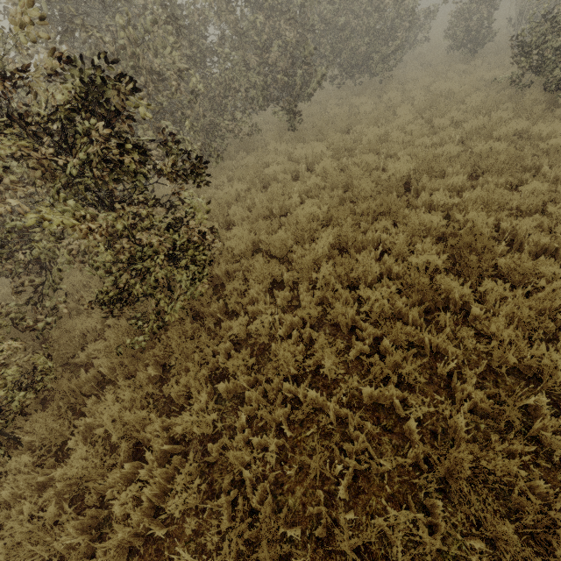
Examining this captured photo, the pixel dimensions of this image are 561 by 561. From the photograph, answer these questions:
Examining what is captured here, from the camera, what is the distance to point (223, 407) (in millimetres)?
3900

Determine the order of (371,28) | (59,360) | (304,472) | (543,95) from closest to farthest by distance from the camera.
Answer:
(304,472)
(59,360)
(543,95)
(371,28)

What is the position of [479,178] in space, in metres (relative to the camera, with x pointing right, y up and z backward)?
(4.82, 2.48, -6.80)

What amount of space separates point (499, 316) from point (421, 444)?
2.03 m

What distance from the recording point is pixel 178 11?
24.3ft

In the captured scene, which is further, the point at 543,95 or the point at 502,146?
the point at 543,95

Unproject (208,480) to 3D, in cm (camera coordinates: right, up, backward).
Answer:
(-85, -235, -329)

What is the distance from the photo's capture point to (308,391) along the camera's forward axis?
383 cm

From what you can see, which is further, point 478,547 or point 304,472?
point 304,472

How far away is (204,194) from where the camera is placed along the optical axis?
8062 mm

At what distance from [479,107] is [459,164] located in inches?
141

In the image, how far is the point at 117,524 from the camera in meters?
2.76

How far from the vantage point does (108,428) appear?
344 cm

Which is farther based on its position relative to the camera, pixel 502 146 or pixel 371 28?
pixel 371 28

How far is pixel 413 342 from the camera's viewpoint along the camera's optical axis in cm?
405

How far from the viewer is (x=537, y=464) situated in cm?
284

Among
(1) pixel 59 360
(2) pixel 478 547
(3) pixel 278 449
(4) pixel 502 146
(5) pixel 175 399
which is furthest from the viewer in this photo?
(4) pixel 502 146

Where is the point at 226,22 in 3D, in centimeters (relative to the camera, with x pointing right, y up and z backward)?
(-163, 780, -848)

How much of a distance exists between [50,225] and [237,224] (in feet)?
17.8

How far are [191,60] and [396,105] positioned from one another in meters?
7.48

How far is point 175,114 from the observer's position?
28.5 feet

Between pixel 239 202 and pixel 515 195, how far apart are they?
6042 millimetres

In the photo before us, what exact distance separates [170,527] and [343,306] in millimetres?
3471
